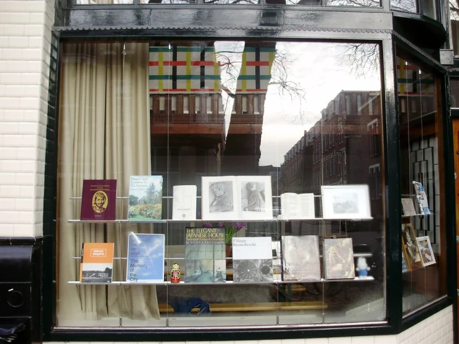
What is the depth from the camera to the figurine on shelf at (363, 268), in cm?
327.0
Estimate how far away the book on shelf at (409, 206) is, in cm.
364.6
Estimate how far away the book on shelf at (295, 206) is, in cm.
347.3
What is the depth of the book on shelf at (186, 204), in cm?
334.6
